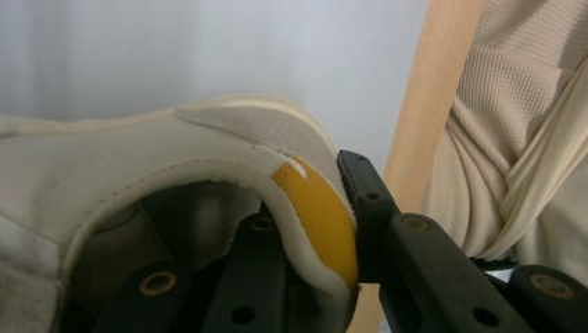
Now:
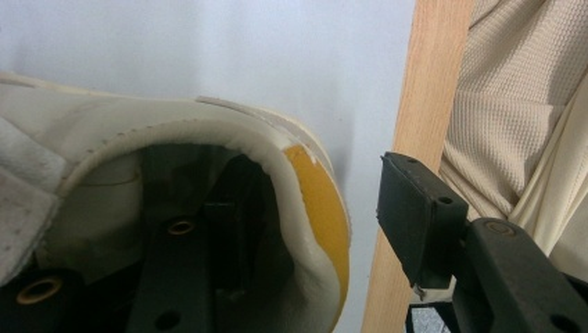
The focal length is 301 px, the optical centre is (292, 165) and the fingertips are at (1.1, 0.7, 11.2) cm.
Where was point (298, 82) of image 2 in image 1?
out of view
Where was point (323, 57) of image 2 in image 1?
out of view
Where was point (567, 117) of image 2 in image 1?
[575, 82]
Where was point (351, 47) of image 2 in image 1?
out of view
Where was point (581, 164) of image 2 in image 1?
[582, 127]
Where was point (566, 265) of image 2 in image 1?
[553, 226]
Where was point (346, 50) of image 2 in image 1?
out of view
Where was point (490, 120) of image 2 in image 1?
[501, 77]
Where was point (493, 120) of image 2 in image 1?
[504, 78]
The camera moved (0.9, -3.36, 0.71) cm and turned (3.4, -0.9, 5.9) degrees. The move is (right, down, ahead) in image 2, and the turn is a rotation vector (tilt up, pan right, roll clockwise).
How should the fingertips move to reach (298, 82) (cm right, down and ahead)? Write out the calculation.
Same point in image 1: out of view, so can't triangulate
Estimated depth: about 12.7 cm
Right of the camera = (x - centre x) * depth / focal length = (298 - 292) * 12.7 / 301 = 0.3 cm
Down from the camera = (y - centre y) * depth / focal length = (82 - 165) * 12.7 / 301 = -3.5 cm
From the fingertips = (right, down, depth) - fingertips = (0.3, -3.5, 12.7) - (1.1, 0.7, 11.2) = (-0.8, -4.2, 1.5) cm
Between the fingers? no
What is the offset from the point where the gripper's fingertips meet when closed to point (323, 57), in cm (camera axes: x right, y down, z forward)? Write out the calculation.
Same point in image 1: out of view, so can't triangulate
Estimated depth: about 12.6 cm
Right of the camera = (x - centre x) * depth / focal length = (323 - 292) * 12.6 / 301 = 1.3 cm
Down from the camera = (y - centre y) * depth / focal length = (57 - 165) * 12.6 / 301 = -4.5 cm
From the fingertips = (right, down, depth) - fingertips = (1.3, -4.5, 12.6) - (1.1, 0.7, 11.2) = (0.2, -5.2, 1.4) cm
Between the fingers? no
